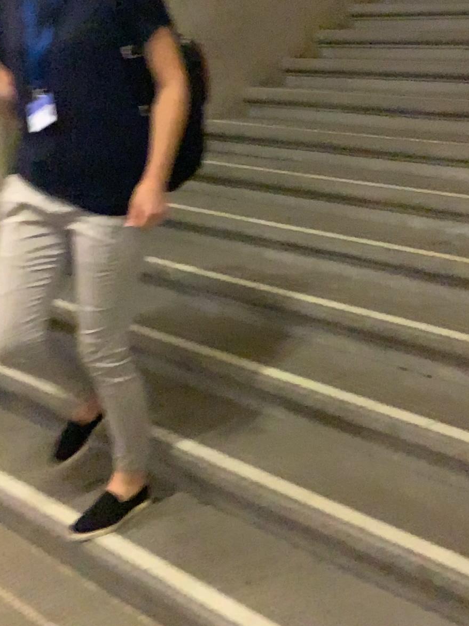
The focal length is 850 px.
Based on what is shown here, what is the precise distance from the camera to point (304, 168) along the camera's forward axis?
3.75 m

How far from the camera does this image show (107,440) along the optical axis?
2.85 m

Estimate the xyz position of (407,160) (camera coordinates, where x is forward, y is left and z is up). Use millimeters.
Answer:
(3652, -757, 665)

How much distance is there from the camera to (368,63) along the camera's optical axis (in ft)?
14.1

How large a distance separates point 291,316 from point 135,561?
1.10 metres

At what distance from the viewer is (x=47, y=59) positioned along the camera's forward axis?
6.68ft

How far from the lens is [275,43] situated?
4.50 m

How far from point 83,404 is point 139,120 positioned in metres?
1.02

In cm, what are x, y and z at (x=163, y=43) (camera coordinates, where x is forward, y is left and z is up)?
(210, 18, 68)

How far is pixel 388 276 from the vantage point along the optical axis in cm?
302

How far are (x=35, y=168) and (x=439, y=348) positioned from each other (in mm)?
1349

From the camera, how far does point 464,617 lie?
6.73 feet

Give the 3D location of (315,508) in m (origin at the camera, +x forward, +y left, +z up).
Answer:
(2.30, -0.22, -0.52)

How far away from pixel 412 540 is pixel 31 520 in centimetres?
112

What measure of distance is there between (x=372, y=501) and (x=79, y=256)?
1010 millimetres

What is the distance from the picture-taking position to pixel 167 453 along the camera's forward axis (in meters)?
2.69

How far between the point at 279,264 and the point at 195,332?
18.3 inches

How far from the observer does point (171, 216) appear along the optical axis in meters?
3.81
